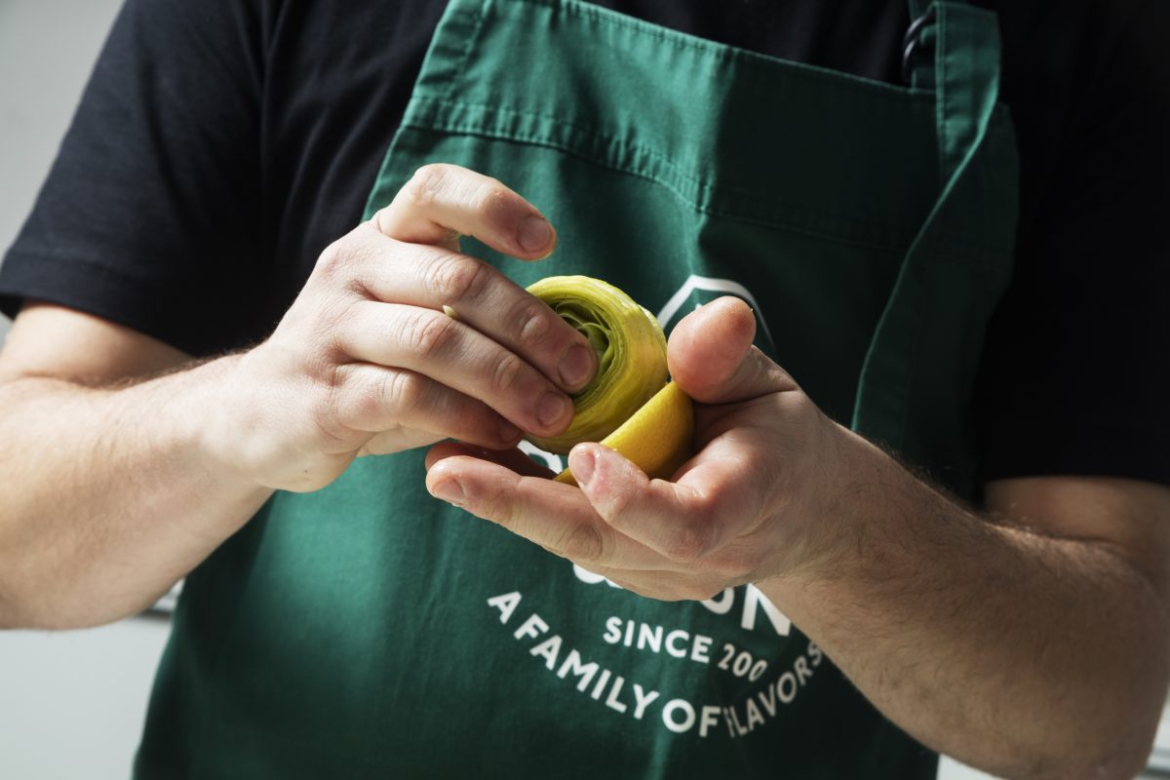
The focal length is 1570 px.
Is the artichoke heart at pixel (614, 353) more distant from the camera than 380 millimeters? Yes.
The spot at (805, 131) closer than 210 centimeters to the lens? Yes.
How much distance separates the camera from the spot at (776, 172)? Roughly 86.8 centimeters.
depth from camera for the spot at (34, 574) Roughly 83.5 centimeters.
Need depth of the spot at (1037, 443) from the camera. Roughly 90.5 centimeters.
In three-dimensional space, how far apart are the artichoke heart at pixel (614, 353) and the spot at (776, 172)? Roughly 23.7 centimeters.
